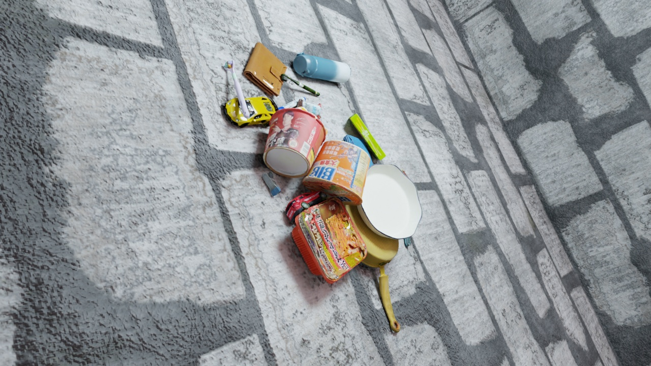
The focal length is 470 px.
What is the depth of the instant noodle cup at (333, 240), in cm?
104.6
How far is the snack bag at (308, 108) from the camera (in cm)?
128.0
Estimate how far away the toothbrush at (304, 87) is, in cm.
128.7
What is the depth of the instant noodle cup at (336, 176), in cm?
110.9
